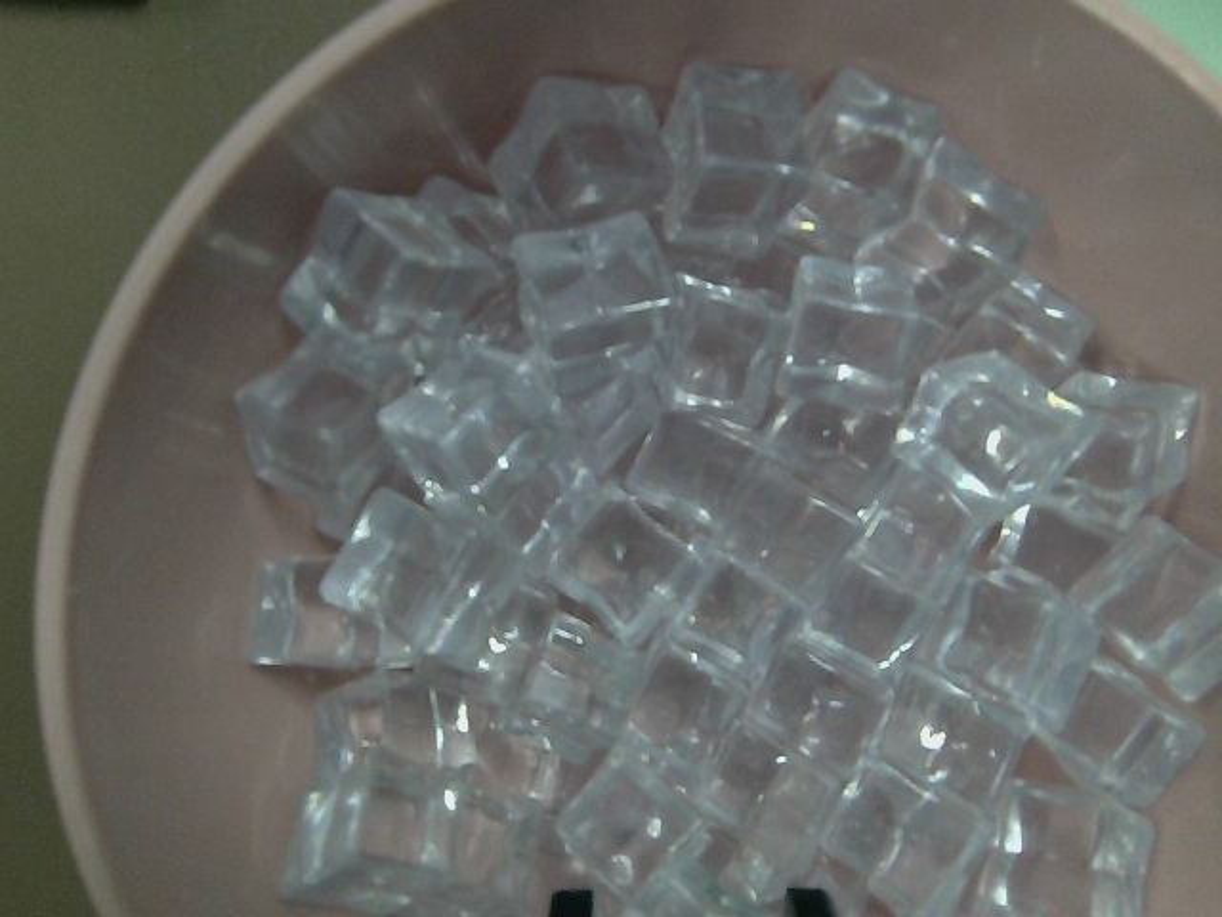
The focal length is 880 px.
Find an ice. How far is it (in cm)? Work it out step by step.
Pixel: (732, 132)
Endpoints: (734, 67), (734, 255)
Span in pixels = 255 - 67 = 188 px
True span ≈ 3.2 cm
Distance = focal length × true span / span in pixels = 880 × 3.2 / 188 = 15.0 cm
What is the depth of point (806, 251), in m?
0.166
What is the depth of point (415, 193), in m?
0.151
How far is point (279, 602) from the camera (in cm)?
15.7
